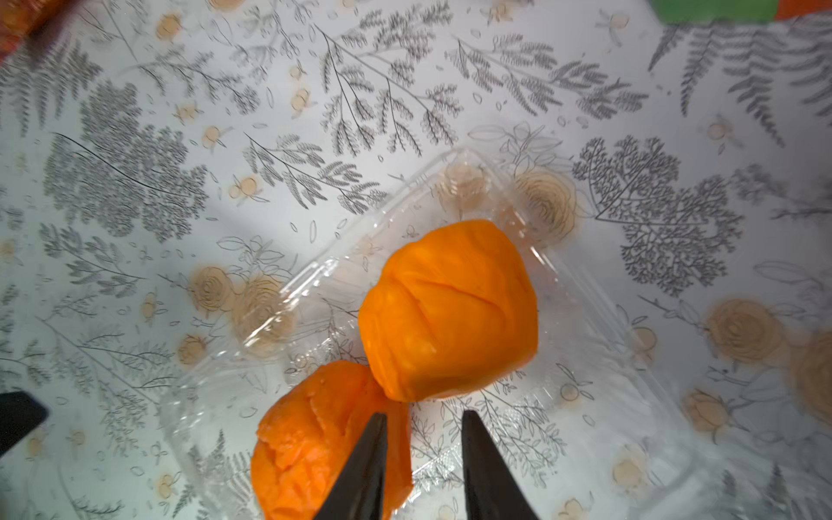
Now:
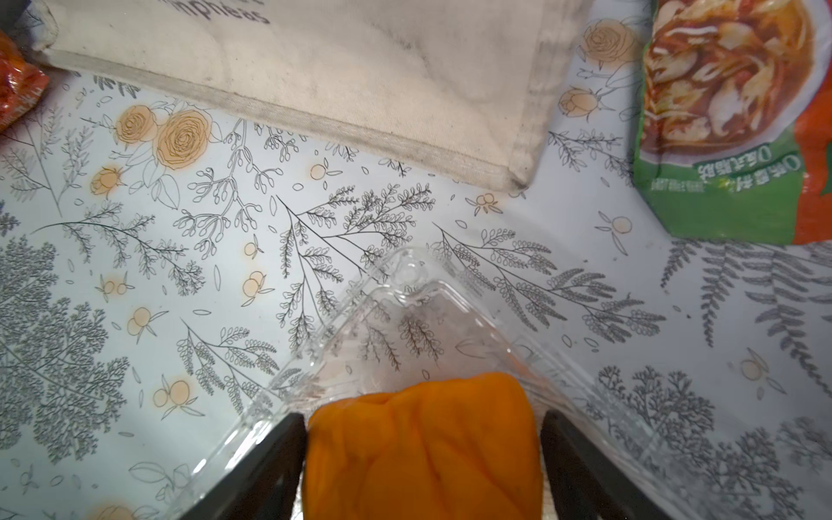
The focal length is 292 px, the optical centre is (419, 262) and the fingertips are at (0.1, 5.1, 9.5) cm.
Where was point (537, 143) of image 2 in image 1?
out of view
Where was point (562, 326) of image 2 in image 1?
[558, 109]
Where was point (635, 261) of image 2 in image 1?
[627, 51]
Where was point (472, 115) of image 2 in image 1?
out of view
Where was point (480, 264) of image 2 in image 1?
[491, 66]
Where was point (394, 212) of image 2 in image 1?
[417, 29]
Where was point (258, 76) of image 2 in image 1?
out of view
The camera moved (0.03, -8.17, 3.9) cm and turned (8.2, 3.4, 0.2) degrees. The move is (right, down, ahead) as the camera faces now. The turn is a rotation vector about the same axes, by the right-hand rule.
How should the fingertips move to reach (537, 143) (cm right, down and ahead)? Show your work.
In image 1: out of view, so can't triangulate
Depth by eye ≈ 14.5 cm
Right of the camera ≈ 5.9 cm
Down from the camera ≈ -5.5 cm
From the fingertips = (right, down, depth) - fingertips = (5.9, -5.5, 14.5) - (0.1, 5.1, 9.5) = (5.8, -10.6, 5.0) cm
Between the fingers? no
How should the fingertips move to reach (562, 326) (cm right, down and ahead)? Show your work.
In image 1: (558, 109)
Lens distortion: small, but non-square pixels can throw off triangulation
Depth by eye ≈ 13.4 cm
Right of the camera ≈ 6.6 cm
Down from the camera ≈ 2.7 cm
From the fingertips = (right, down, depth) - fingertips = (6.6, 2.7, 13.4) - (0.1, 5.1, 9.5) = (6.5, -2.4, 3.9) cm
Between the fingers? no
